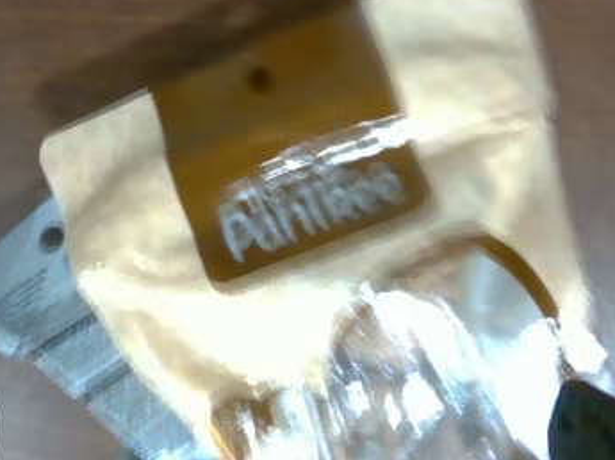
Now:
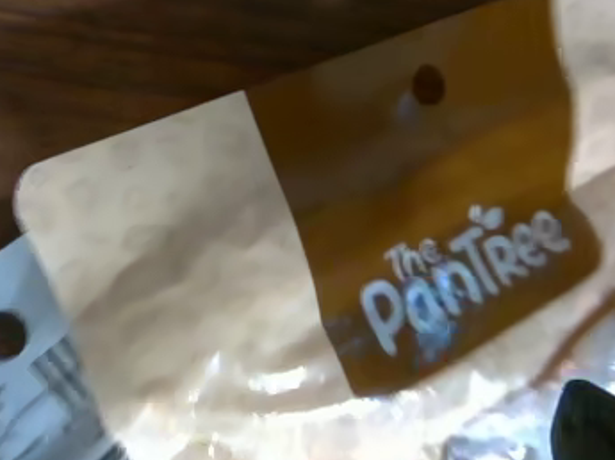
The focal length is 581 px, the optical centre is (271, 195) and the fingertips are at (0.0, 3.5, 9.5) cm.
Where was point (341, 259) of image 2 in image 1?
[201, 191]
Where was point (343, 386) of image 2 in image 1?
[203, 277]
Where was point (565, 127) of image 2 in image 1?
[385, 106]
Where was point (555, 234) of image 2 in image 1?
[395, 191]
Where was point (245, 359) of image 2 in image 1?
[144, 251]
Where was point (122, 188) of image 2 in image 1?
[89, 150]
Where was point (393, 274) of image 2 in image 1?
[248, 209]
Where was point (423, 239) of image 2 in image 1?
[272, 186]
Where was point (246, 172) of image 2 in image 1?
[150, 138]
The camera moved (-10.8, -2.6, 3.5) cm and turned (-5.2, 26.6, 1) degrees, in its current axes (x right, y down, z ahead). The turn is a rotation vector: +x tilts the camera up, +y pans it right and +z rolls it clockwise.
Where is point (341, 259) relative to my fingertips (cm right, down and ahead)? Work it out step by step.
Same point in image 1: (201, 191)
Lens distortion: small
Without the rotation = (201, 191) rotated by (5.2, -26.6, -1) degrees = (-115, 135)
Parallax in x = -115 − 341 = -456 px
Pixels from centre = -115 − 271 = -386 px
Depth = (focal length × move right − pixels from centre × move ahead) ÷ parallax = (581 × (-10.8) − (-386) × 3.5) ÷ (-456) = (-6274.8 − (-1351)) ÷ (-456) = -4923.8 ÷ (-456) = 10.8 cm
Right of the camera = (x − centre x) × depth ÷ focal length = (341 − 271) × 10.8 ÷ 581 = 1.3 cm
Down from the camera = (y − centre y) × depth ÷ focal length = (259 − 195) × 10.8 ÷ 581 = 1.2 cm
From the fingertips = (right, down, depth) − fingertips = (1.3, 1.2, 10.8) − (0.0, 3.5, 9.5) = (1.3, -2.3, 1.3) cm
If I closed now, would that point be between the fingertips? no
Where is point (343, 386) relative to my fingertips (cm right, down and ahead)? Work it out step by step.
Same point in image 1: (203, 277)
Lens distortion: small
Without the rotation = (203, 277) rotated by (5.2, -26.6, -1) degrees = (-107, 237)
Parallax in x = -107 − 343 = -450 px
Pixels from centre = -107 − 271 = -378 px
Depth = (focal length × move right − pixels from centre × move ahead) ÷ parallax = (581 × (-10.8) − (-378) × 3.5) ÷ (-450) = (-6274.8 − (-1323)) ÷ (-450) = -4951.8 ÷ (-450) = 11.0 cm
Right of the camera = (x − centre x) × depth ÷ focal length = (343 − 271) × 11.0 ÷ 581 = 1.4 cm
Down from the camera = (y − centre y) × depth ÷ focal length = (386 − 195) × 11.0 ÷ 581 = 3.6 cm
From the fingertips = (right, down, depth) − fingertips = (1.4, 3.6, 11.0) − (0.0, 3.5, 9.5) = (1.4, 0.1, 1.5) cm
If I closed now, would that point be between the fingertips? maybe
